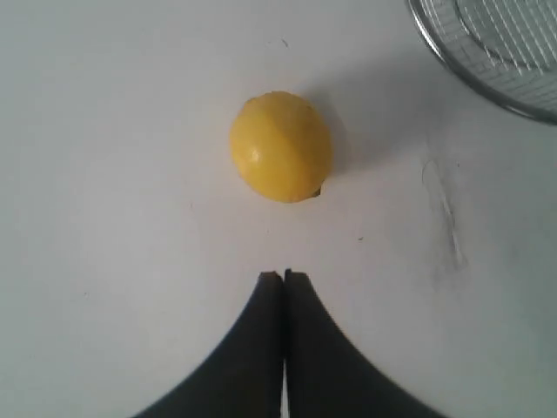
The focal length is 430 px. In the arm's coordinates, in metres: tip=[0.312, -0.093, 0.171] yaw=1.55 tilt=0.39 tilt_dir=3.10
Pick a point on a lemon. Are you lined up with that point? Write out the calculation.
Lemon: pixel (281, 148)
Spot straight below the gripper: (277, 246)
Gap right in the picture ≈ 0.002 m
Gap up in the picture ≈ 0.057 m
Picture right, in the arm's axes = (cos(yaw), sin(yaw)) = (cos(1.55), sin(1.55)) = (0.021, 1.000)
Picture up, in the arm's axes = (-sin(yaw), cos(yaw)) = (-1.000, 0.021)
Move = gap right × picture right + gap up × picture up = 0.002 × (0.021, 1.000) + 0.057 × (-1.000, 0.021) = (-0.057, 0.003) m
Target = tip + move = (0.312, -0.093) + (-0.057, 0.003) = (0.255, -0.090) m
Distance to move = √((-0.057)² + 0.003²) = 0.057 m
Lined up (within 0.02 m)? 0.057 ≥ 0.02, so no
